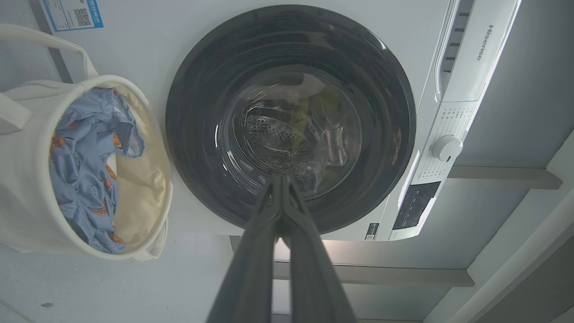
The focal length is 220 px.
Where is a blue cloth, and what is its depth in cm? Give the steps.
Location: (96, 129)
Endpoints: (79, 237), (108, 89)
Size in the image = √((108 − 79)² + (237 − 89)²) = 151 px
Actual size ≈ 22.7 cm
Depth = focal length × actual size / size in the image = 220 × 22.7 / 151 = 33.1 cm
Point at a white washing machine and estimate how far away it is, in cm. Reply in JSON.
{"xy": [321, 91], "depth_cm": 42.5}
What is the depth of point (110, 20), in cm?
36.0
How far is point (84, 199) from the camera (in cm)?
31.5
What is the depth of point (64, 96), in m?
0.26
